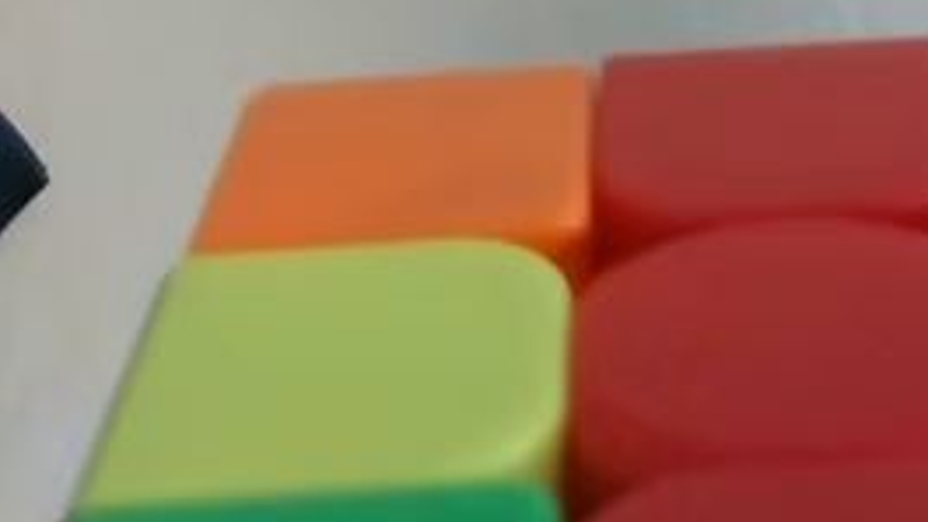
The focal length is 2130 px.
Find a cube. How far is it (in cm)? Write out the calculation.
Position in the image: (411, 362)
Edge pixels: (132, 380), (566, 360)
Size in the image = √((566 − 132)² + (380 − 360)²) = 434 px
True size ≈ 1.8 cm
Depth = focal length × true size / size in the image = 2130 × 1.8 / 434 = 8.8 cm
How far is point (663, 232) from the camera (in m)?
0.104
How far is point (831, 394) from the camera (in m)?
0.088
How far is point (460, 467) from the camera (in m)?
0.084
